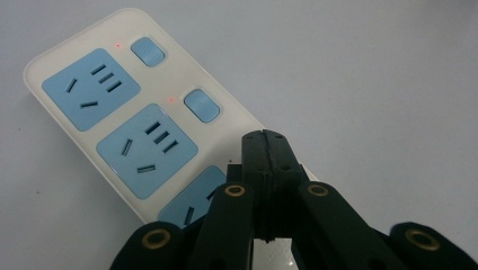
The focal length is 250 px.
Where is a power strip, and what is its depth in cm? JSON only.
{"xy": [151, 118], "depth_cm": 11.8}
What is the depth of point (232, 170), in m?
0.089
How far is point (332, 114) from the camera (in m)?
0.164
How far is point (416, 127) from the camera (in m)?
0.168
